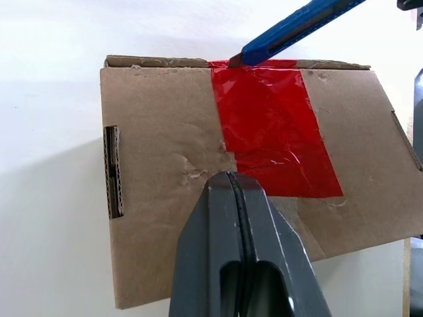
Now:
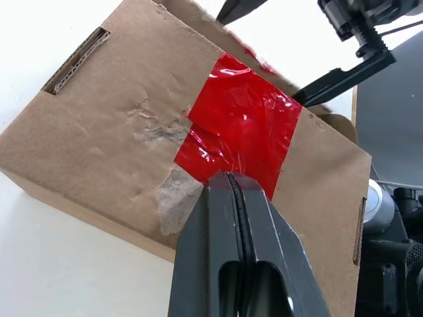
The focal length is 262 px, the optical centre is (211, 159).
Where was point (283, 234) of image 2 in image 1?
on the gripper
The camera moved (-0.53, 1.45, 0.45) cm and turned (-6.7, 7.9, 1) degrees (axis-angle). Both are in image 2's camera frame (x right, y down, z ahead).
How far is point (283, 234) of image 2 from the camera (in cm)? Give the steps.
Match in image 1: it moves with the camera, so can't triangulate
Estimated depth ≈ 6.5 cm
